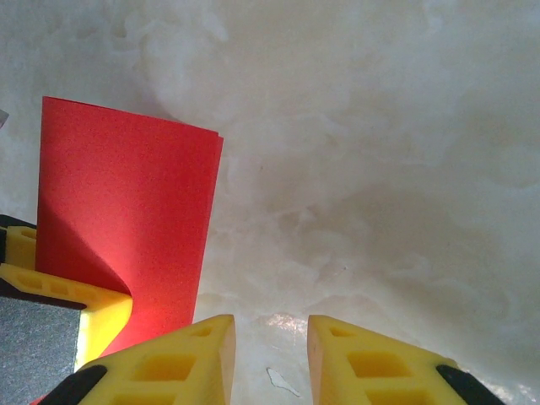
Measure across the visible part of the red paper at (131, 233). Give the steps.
Actual size ≈ 7.1 cm
Opposite edges: (38, 218), (203, 246)
Size in pixels = √((203 - 38)² + (246 - 218)²) = 167 px
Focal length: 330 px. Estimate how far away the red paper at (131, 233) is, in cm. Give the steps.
Depth = focal length × actual size / size in pixels = 330 × 7.1 / 167 = 14.0 cm
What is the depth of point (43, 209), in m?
0.14
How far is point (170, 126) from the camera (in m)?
0.14
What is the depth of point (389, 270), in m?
0.11
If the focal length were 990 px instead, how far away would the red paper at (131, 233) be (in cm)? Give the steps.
Depth = focal length × actual size / size in pixels = 990 × 7.1 / 167 = 42.1 cm
